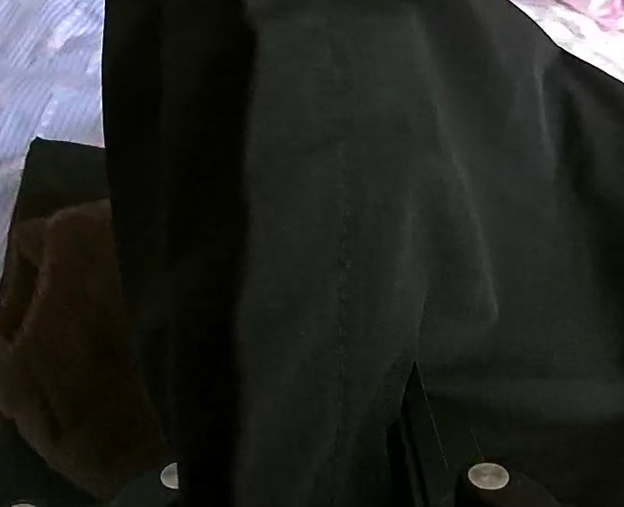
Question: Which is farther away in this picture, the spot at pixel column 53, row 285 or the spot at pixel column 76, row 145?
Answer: The spot at pixel column 76, row 145

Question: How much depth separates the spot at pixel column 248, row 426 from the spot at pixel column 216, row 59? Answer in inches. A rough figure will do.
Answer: About 1 in

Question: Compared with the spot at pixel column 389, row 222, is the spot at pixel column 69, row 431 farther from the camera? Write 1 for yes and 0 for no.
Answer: 1

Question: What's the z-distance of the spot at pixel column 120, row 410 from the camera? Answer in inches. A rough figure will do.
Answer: About 7 in

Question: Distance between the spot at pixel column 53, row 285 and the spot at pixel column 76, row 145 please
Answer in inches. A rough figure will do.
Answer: About 6 in

